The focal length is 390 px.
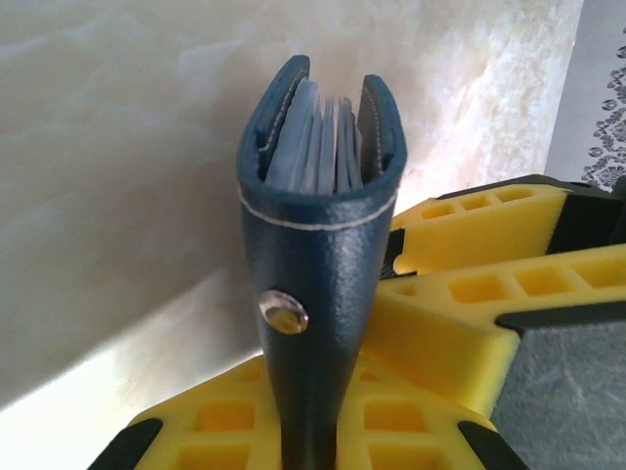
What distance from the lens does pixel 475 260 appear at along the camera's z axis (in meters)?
0.12

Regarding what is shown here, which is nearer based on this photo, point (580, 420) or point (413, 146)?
point (580, 420)

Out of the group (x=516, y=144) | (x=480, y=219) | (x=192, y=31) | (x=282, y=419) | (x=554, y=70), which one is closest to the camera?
(x=282, y=419)

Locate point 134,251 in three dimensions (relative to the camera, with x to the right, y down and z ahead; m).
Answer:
(-0.042, 0.003, 0.095)

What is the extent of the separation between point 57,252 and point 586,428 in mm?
109

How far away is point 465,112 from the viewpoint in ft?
0.77

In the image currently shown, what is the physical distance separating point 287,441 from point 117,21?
8.7cm

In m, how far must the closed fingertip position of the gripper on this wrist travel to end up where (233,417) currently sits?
0.03

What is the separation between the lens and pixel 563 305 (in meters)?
0.07

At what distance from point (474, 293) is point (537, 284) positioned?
0.040 feet

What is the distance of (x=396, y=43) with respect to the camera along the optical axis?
158 millimetres

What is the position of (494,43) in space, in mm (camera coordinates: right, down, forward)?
(119, -123, 242)

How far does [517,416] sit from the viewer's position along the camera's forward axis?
0.07 metres

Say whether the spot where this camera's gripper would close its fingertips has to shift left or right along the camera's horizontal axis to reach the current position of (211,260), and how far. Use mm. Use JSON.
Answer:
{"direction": "left", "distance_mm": 29}

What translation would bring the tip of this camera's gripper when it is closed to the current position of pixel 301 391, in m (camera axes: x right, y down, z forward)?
(-0.002, -0.011, -0.035)

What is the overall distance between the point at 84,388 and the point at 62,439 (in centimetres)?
1.3

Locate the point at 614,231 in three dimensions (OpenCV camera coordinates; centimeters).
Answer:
(8.8, -0.2, 10.9)

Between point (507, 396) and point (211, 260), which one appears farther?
point (211, 260)

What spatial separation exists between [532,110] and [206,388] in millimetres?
400

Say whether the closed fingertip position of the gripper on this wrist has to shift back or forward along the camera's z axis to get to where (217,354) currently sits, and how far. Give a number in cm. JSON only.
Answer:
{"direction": "forward", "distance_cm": 3.2}

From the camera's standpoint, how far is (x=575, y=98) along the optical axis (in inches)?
19.01

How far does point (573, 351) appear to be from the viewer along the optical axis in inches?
2.49

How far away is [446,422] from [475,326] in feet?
0.06

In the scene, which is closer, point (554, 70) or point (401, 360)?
point (401, 360)

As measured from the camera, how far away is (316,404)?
0.06 metres

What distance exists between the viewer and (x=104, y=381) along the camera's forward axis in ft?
0.32

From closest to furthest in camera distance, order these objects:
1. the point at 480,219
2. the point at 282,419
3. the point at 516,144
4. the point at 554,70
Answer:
the point at 282,419
the point at 480,219
the point at 516,144
the point at 554,70
